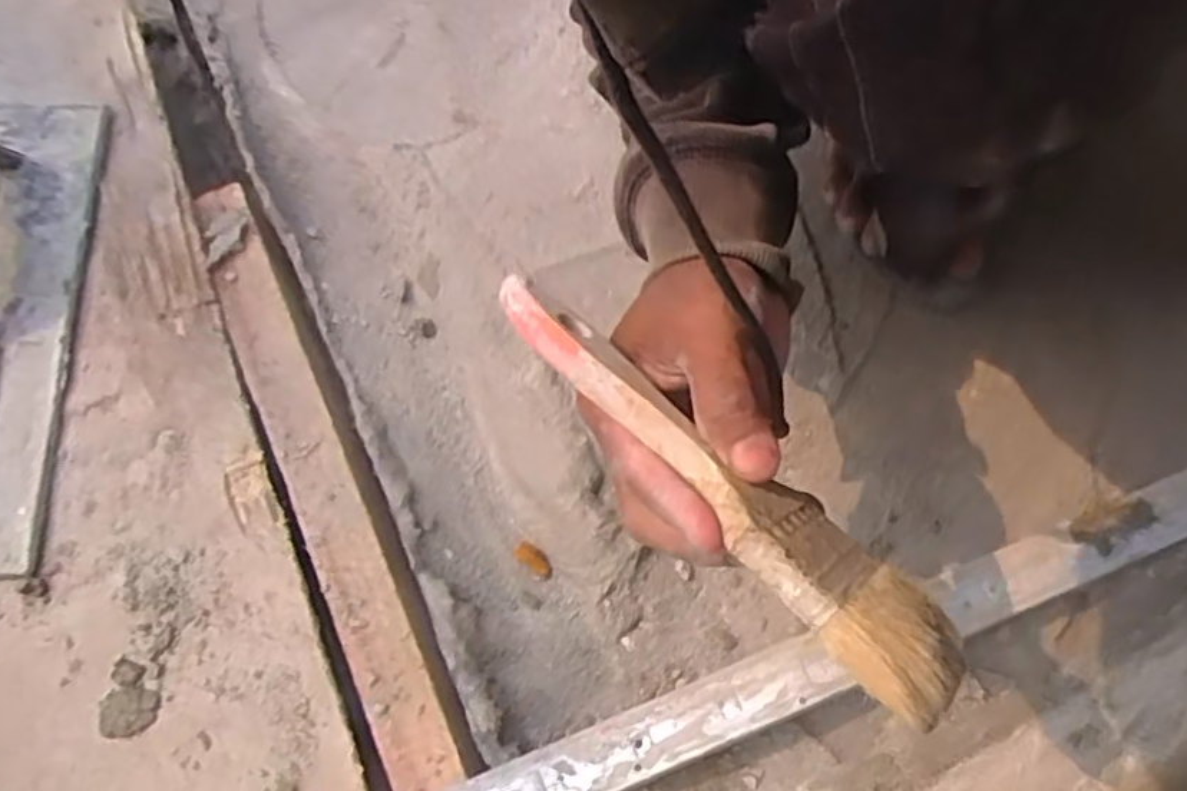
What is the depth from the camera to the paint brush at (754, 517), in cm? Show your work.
Opposite edges: (511, 274), (947, 710)
Real size across the line of sight ≈ 20.1 cm
Size in the image = sqrt((947 - 511)^2 + (710 - 274)^2) = 617 px
Focal length ≈ 850 px
Distance = focal length * real size / size in the image = 850 * 20.1 / 617 = 27.7 cm
